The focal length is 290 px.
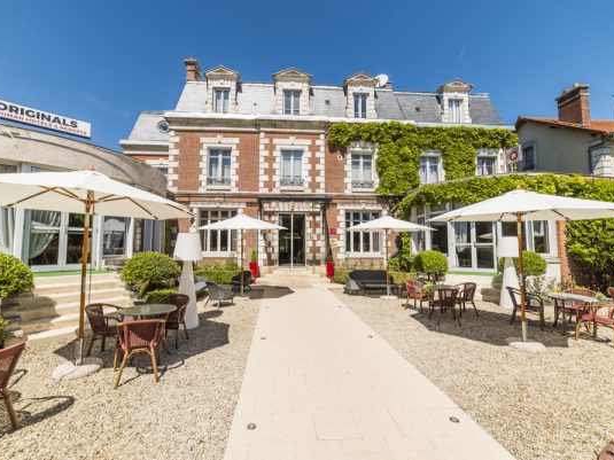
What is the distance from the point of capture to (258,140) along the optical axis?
1469 cm

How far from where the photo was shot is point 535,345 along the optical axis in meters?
5.22

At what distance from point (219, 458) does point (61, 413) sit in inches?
79.0

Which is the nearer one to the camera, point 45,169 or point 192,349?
point 192,349

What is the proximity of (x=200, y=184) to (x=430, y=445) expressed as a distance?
1402 cm

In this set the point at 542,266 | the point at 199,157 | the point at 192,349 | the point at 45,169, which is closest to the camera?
the point at 192,349

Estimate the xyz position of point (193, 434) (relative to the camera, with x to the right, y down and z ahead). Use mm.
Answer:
(-1096, 1960, 2709)

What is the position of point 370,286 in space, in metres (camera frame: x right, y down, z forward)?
(2.19, 1.97, 10.21)

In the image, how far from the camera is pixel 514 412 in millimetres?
3233

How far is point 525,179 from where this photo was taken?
1041 cm

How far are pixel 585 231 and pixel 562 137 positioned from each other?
279 inches

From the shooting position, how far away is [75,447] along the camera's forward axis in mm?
2485

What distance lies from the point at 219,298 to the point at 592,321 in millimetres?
8046

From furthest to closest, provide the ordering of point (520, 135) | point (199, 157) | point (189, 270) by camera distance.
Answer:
point (520, 135), point (199, 157), point (189, 270)

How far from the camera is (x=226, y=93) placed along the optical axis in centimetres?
1517

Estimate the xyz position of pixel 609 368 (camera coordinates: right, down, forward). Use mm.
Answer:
(4477, 2057, 4506)

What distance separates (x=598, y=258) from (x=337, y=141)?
10.8 m

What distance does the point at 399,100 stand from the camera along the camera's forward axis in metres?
17.0

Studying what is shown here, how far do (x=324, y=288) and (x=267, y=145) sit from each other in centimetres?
785

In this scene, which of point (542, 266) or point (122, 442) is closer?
point (122, 442)

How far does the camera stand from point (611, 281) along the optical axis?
9.71 m

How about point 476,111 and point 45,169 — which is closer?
point 45,169

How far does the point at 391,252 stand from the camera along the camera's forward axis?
14710mm
